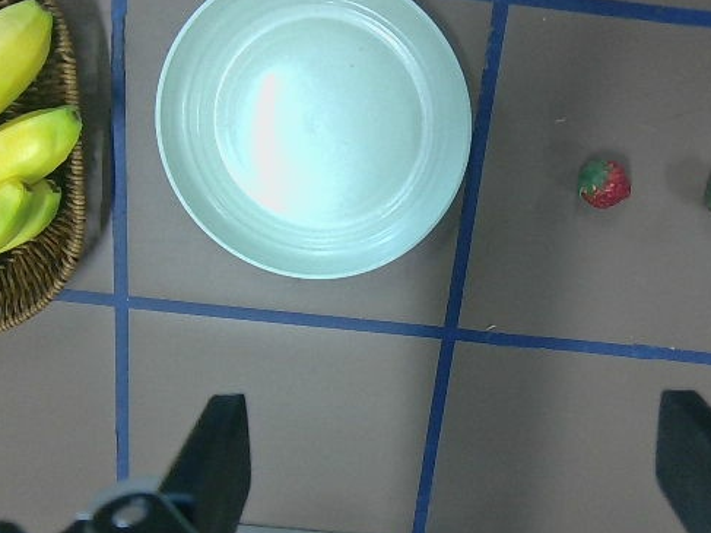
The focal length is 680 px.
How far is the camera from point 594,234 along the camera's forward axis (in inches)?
18.32

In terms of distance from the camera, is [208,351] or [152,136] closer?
[152,136]

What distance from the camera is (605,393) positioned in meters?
0.510

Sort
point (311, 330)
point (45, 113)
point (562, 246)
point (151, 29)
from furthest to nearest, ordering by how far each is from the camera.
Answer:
1. point (311, 330)
2. point (562, 246)
3. point (151, 29)
4. point (45, 113)

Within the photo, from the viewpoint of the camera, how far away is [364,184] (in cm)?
45.5

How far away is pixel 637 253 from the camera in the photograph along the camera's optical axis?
46.9cm

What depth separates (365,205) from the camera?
1.505 feet

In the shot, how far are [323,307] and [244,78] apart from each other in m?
0.168

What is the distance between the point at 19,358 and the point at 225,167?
0.222 metres

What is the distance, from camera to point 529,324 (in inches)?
19.40

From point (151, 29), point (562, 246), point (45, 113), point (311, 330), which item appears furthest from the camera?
point (311, 330)

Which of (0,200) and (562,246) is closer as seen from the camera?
(0,200)

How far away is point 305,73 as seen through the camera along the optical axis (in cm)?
43.2

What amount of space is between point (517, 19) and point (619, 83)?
7.9 cm

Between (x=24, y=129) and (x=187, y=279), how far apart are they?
14.8 centimetres

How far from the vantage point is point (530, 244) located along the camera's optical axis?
47.1 centimetres

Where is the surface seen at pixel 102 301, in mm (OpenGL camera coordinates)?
(-181, -25, -505)

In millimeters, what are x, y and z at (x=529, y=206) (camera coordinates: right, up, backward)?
(119, 41, -461)

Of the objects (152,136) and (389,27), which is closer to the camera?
(389,27)

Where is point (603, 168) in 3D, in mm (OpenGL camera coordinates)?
(159, 63, -428)

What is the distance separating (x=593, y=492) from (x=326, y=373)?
237 mm

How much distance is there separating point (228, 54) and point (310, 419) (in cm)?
27.4

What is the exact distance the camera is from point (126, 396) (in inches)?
20.97
